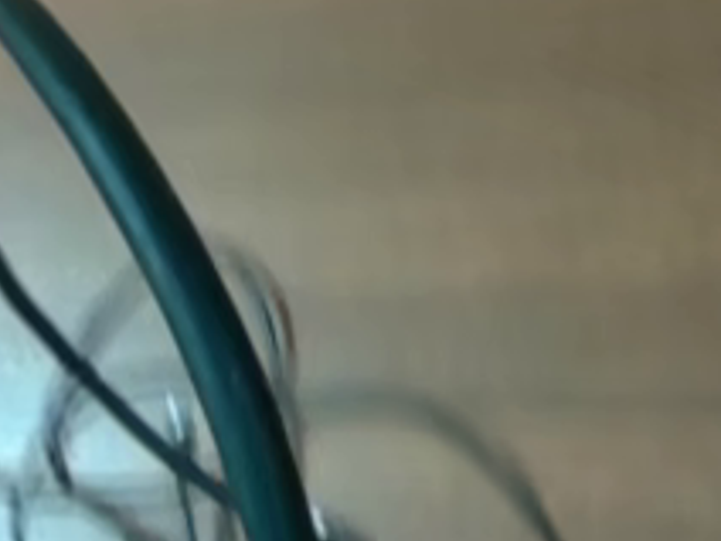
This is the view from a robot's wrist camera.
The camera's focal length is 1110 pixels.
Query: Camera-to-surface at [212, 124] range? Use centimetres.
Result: About 47.6 centimeters.
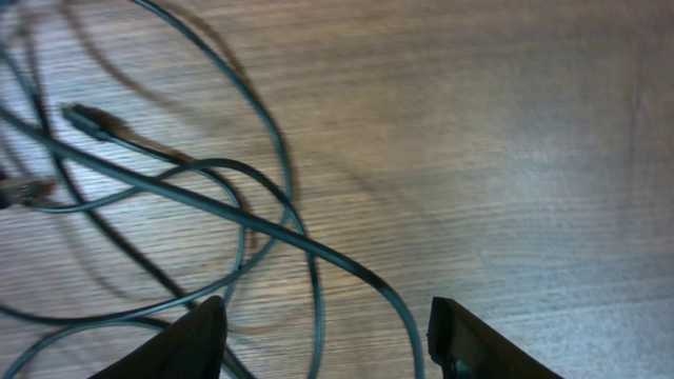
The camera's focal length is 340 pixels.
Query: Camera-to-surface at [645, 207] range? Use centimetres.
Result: About 16.8 centimeters.
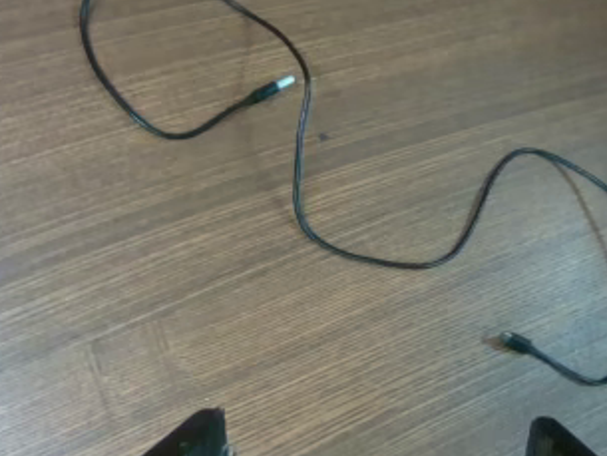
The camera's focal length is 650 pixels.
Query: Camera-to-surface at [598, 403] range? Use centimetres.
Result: About 41.1 centimeters.
